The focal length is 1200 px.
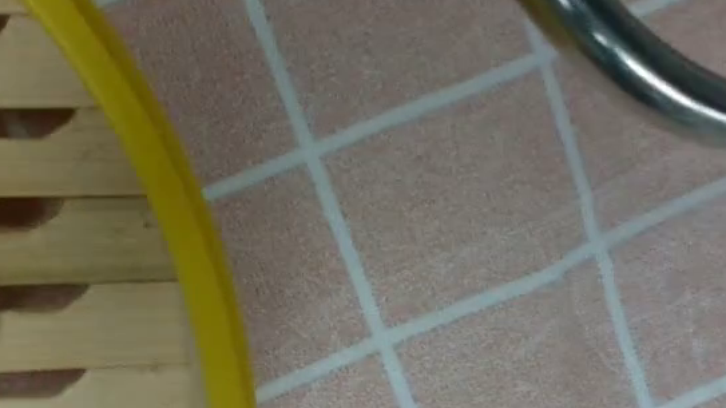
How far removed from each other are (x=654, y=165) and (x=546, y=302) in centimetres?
3.4

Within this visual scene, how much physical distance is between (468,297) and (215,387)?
2.65 inches

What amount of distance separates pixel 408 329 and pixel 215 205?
44mm

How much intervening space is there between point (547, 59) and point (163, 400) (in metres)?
0.096

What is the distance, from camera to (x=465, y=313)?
0.232 metres

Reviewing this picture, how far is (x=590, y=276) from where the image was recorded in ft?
0.785

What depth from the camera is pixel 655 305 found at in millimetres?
244

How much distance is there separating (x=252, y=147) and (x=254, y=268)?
22mm

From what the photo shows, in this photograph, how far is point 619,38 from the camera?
166 mm

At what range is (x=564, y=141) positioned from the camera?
235 mm

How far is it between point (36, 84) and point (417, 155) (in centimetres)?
7.2

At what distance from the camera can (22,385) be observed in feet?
0.645

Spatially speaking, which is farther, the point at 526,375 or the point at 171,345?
the point at 526,375

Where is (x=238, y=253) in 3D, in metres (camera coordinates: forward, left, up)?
(0.218, 0.023, -0.009)

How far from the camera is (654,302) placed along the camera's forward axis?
0.801ft

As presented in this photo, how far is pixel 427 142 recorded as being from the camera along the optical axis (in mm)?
227

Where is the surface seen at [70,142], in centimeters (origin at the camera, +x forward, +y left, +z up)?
(19.3, 4.7, 1.0)

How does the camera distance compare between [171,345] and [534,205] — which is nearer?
[171,345]

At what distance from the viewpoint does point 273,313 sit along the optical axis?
0.221 m

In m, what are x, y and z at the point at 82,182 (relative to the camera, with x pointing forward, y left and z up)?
(0.194, 0.046, 0.004)
